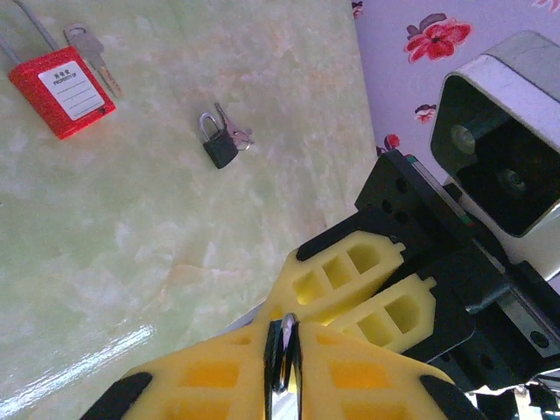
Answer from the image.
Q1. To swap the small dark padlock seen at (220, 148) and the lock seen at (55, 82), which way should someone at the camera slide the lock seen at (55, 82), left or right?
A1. Right

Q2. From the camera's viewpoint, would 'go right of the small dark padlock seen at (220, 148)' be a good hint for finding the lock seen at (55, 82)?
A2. No

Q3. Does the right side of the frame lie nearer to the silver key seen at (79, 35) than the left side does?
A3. No

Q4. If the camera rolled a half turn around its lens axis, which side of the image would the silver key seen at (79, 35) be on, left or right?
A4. Right

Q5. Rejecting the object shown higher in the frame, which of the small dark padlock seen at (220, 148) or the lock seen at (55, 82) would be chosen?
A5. The small dark padlock

